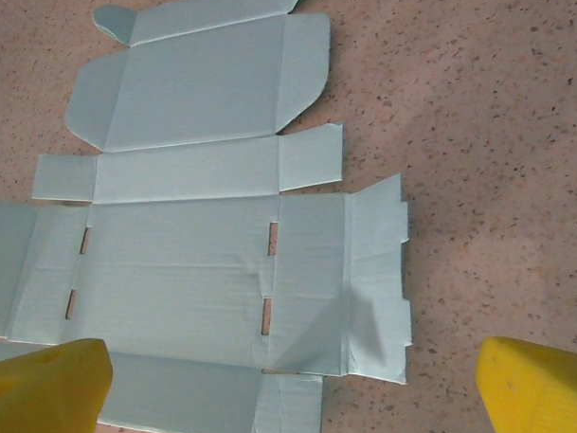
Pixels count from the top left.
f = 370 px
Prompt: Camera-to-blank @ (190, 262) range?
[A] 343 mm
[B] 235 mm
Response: B

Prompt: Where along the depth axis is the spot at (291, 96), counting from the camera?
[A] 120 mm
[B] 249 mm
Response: B

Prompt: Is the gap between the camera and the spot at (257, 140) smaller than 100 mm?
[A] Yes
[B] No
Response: B

